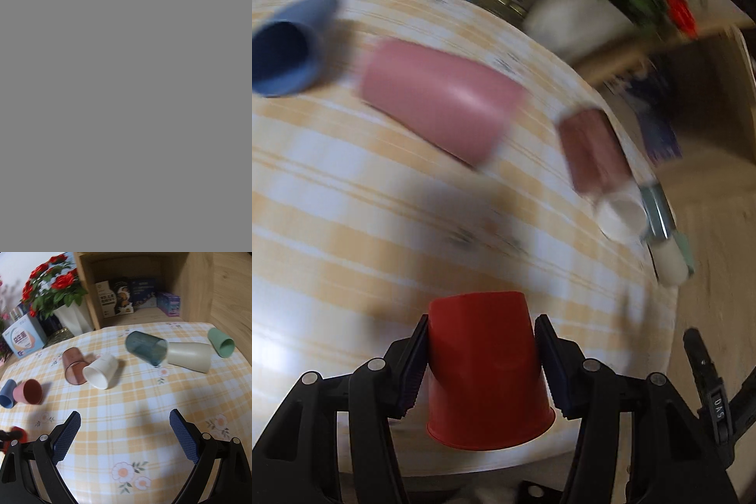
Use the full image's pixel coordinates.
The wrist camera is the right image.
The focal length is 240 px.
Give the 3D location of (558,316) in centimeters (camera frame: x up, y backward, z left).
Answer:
(-6.2, -22.1, -5.3)

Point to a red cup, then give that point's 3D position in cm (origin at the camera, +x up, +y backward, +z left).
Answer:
[485, 372], at (-4.7, -8.5, 0.6)

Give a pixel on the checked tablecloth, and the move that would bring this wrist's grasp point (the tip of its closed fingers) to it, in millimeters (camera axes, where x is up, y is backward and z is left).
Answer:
(291,233), offset (50, 29, 115)

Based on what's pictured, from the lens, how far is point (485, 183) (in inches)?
7.44

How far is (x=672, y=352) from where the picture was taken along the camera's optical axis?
0.52 metres

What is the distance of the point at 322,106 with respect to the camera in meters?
0.11

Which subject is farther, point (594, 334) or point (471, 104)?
point (594, 334)

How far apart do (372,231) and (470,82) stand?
0.11 metres

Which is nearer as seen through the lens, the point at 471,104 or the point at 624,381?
the point at 624,381

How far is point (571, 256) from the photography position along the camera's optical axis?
24.3 cm

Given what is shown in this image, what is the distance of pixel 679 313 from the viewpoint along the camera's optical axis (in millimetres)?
547

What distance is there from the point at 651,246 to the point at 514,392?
0.41 m

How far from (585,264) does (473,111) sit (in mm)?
198

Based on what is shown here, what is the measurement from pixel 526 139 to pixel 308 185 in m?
0.20

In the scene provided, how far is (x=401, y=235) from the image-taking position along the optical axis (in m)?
0.14

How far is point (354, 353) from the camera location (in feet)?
0.38

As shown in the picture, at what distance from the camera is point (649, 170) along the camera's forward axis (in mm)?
505

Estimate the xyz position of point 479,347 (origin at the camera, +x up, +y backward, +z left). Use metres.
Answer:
(-0.038, -0.090, 0.009)

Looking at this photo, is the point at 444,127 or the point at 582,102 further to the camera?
the point at 582,102
